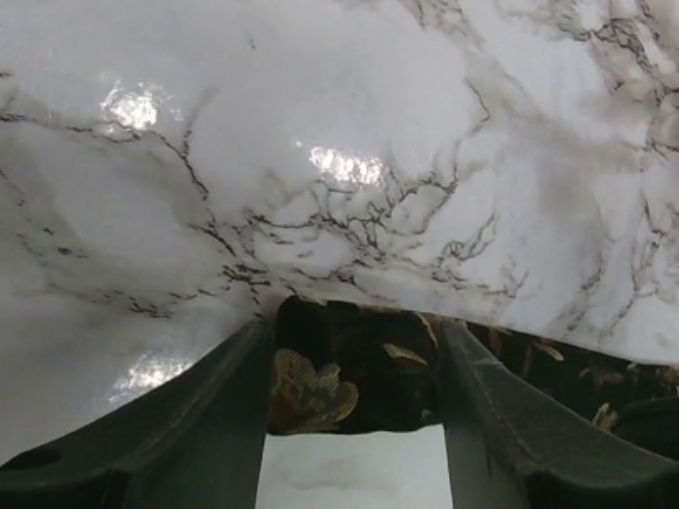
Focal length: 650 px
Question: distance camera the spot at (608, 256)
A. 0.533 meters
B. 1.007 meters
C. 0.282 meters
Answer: C

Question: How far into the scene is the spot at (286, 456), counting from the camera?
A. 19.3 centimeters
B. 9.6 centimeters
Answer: A

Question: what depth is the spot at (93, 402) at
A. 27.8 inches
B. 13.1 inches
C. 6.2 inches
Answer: C

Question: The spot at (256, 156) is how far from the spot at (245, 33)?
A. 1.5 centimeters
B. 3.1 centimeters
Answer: B

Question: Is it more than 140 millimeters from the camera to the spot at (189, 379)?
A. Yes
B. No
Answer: B

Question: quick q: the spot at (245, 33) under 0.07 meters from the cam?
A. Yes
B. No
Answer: B

